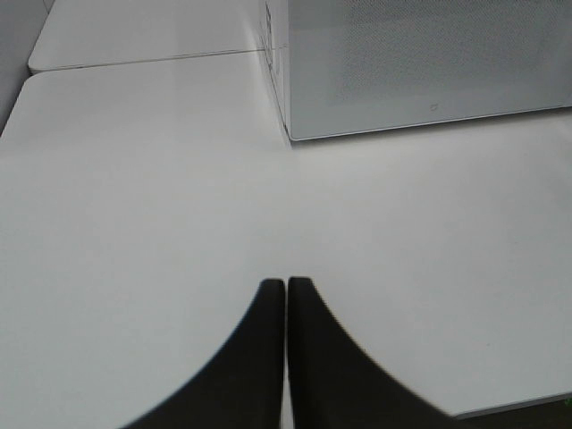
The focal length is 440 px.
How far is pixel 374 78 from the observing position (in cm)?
48.5

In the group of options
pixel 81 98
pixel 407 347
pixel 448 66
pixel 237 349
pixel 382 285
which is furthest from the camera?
pixel 81 98

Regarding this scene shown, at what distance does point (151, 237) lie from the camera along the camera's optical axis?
0.460 m

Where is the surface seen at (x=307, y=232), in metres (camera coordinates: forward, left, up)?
(0.456, -0.024, -0.039)

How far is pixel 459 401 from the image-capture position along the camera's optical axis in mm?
342

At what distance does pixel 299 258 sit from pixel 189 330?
0.123 m

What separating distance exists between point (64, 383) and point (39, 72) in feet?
1.697

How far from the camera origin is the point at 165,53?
0.713 meters

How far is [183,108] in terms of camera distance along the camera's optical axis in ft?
2.008

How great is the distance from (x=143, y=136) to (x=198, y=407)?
1.799 ft

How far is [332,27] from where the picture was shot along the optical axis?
43.4 centimetres

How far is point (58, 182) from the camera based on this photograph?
0.521m

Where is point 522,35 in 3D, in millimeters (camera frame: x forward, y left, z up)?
(473, -253, 170)

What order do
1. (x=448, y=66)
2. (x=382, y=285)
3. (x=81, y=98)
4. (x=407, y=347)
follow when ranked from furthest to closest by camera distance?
(x=81, y=98) → (x=448, y=66) → (x=382, y=285) → (x=407, y=347)

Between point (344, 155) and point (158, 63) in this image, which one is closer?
point (344, 155)

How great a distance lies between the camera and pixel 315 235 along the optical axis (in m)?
0.454

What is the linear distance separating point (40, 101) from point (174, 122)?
0.685 ft

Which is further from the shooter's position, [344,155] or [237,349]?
[344,155]

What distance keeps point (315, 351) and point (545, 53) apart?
0.535m

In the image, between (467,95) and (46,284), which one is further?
(467,95)

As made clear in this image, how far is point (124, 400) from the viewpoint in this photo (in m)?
0.351

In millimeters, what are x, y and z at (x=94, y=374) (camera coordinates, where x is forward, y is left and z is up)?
(365, 156, -148)

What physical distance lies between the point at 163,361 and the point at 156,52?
516 millimetres
